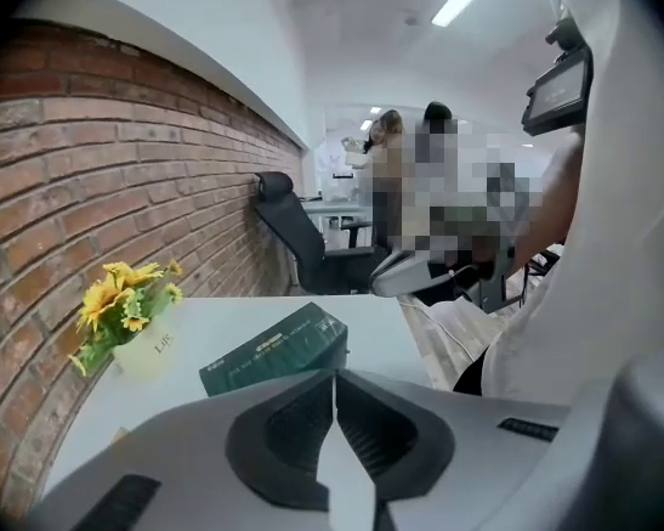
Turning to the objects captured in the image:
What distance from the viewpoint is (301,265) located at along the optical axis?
1.02 m

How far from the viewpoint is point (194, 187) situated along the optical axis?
0.54 m

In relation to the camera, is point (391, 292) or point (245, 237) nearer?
point (391, 292)

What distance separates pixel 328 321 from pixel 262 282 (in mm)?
1012

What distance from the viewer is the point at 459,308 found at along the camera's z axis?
1381mm

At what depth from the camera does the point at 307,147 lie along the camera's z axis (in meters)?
2.34

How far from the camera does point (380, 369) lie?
0.755 ft

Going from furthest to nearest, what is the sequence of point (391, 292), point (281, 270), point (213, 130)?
point (281, 270) > point (213, 130) > point (391, 292)

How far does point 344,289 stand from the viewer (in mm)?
1006

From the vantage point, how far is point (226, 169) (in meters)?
0.73

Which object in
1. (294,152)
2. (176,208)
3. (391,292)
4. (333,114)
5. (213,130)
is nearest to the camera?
(391,292)

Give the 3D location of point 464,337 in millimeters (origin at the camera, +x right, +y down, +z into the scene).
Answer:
(976, 514, 1104)

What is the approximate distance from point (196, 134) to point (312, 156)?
91.72 inches

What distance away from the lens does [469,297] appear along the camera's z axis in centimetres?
17.1

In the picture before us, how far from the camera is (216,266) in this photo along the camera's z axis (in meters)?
0.67

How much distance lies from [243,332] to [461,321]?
5.141 ft

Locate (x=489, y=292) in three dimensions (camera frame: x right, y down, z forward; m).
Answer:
(0.167, 0.025, 0.156)

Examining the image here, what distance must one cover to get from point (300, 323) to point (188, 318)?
31.3cm

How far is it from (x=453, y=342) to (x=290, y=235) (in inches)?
51.31

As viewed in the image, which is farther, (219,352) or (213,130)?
(213,130)

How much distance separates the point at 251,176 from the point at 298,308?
96.7 centimetres

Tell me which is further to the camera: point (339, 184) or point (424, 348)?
point (339, 184)

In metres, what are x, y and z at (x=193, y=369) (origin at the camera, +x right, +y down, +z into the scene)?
(-0.225, 0.163, 0.227)
